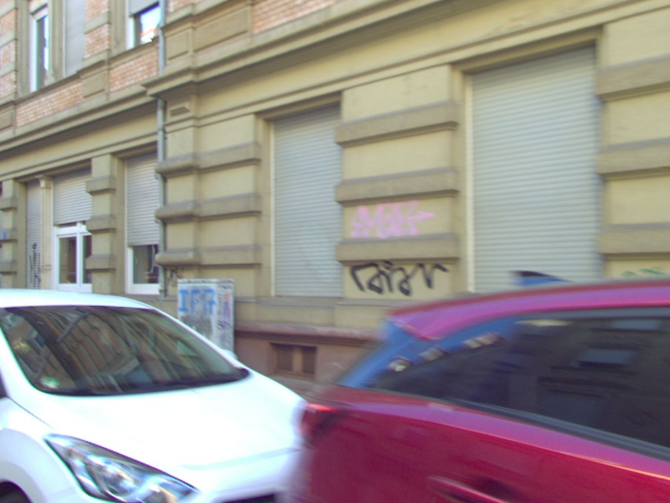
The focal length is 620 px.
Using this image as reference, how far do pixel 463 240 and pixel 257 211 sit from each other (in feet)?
9.37

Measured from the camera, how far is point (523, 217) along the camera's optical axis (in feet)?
20.1

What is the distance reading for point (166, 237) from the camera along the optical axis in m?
9.15

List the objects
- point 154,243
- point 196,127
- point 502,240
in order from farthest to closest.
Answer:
point 154,243 > point 196,127 > point 502,240

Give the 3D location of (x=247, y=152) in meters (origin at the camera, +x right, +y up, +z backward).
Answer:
(-1.15, 1.25, -7.98)

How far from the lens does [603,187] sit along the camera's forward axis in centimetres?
575

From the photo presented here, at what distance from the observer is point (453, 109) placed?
6233mm

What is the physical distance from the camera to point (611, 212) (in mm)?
5645

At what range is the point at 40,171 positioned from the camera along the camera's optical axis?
11777 mm

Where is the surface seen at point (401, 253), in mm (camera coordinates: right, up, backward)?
(686, -15, -6568)

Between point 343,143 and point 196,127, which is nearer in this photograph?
point 343,143

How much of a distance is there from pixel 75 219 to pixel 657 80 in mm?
9862

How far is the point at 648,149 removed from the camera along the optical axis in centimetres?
521

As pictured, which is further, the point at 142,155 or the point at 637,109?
the point at 142,155

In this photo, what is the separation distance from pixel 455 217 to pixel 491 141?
2.73 ft

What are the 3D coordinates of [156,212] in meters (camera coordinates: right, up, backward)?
(-2.73, 0.57, -9.22)

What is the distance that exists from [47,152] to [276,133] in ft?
19.5

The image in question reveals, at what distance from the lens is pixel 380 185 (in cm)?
673

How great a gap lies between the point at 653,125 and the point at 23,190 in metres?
11.8

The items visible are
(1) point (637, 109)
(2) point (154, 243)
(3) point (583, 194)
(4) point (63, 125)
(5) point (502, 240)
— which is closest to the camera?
(1) point (637, 109)

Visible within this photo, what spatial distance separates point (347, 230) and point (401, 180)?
35.2 inches

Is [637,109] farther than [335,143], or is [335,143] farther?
[335,143]

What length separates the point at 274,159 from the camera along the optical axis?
817 cm
